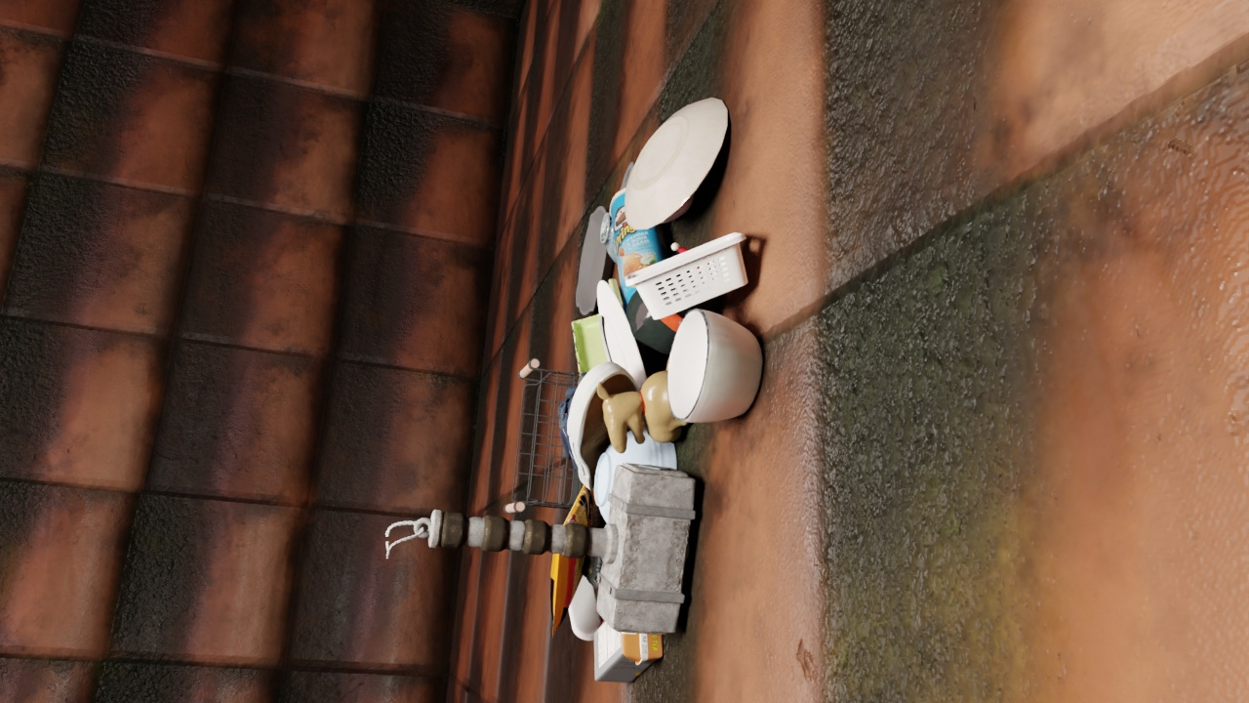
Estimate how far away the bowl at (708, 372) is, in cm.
90.0
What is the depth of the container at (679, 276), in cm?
92.9
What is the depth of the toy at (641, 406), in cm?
104.9
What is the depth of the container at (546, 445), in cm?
145.4
